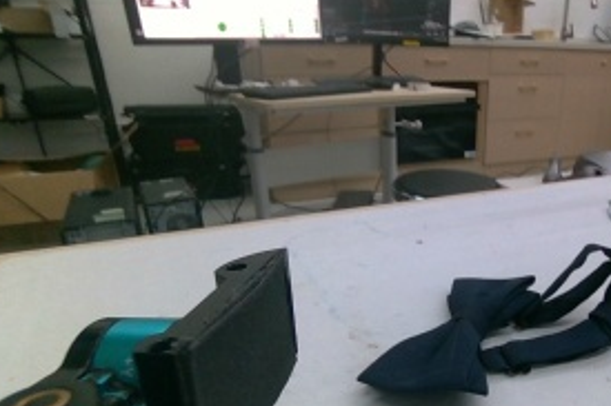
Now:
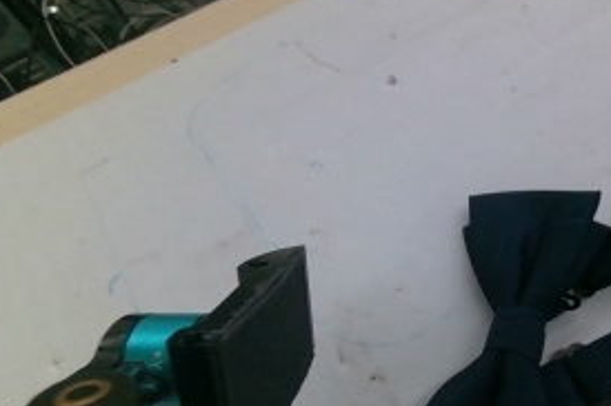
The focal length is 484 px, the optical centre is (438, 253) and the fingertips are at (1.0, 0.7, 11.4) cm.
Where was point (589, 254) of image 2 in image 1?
[523, 302]
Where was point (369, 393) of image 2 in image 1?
[365, 351]
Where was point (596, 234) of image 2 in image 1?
[529, 295]
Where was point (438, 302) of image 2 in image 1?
[423, 322]
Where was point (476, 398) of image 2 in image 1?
[438, 336]
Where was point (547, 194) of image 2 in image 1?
[502, 280]
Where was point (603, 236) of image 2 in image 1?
[533, 296]
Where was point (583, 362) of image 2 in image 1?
[511, 346]
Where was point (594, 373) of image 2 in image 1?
[516, 350]
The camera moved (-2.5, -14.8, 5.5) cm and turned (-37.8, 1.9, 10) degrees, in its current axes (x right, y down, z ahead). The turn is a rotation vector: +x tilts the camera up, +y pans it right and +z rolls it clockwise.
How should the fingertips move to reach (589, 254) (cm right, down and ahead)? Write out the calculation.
Same point in image 1: (523, 302)
Lens distortion: small
Corrected for the turn = (523, 302) rotated by (37.8, -1.9, -10) degrees = (496, -66)
Parallax in y = -66 − 254 = -320 px
Pixels from centre = -66 − 253 = -319 px
Depth = (focal length × move down − pixels from centre × move ahead) / parallax = (484 × (-14.8) − (-319) × 5.5) / (-320) = (-7163.2 − (-1754.5)) / (-320) = -5408.7 / (-320) = 16.9 cm
Right of the camera = (x − centre x) × depth / focal length = (589 − 438) × 16.9 / 484 = 5.3 cm
Down from the camera = (y − centre y) × depth / focal length = (254 − 253) × 16.9 / 484 = 0.0 cm
From the fingertips = (right, down, depth) − fingertips = (5.3, 0.0, 16.9) − (1.0, 0.7, 11.4) = (4.3, -0.7, 5.5) cm
Would closing now pinch that exact spot? no
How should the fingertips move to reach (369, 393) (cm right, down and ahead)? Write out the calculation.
Same point in image 1: (365, 351)
Lens distortion: small
Corrected for the turn = (365, 351) rotated by (37.8, -1.9, -10) degrees = (330, 30)
Parallax in y = 30 − 393 = -363 px
Pixels from centre = 30 − 253 = -223 px
Depth = (focal length × move down − pixels from centre × move ahead) / parallax = (484 × (-14.8) − (-223) × 5.5) / (-363) = (-7163.2 − (-1226.5)) / (-363) = -5936.7 / (-363) = 16.4 cm
Right of the camera = (x − centre x) × depth / focal length = (369 − 438) × 16.4 / 484 = -2.3 cm
Down from the camera = (y − centre y) × depth / focal length = (393 − 253) × 16.4 / 484 = 4.7 cm
From the fingertips = (right, down, depth) − fingertips = (-2.3, 4.7, 16.4) − (1.0, 0.7, 11.4) = (-3.3, 4.0, 5.0) cm
Would closing now pinch that exact spot? no
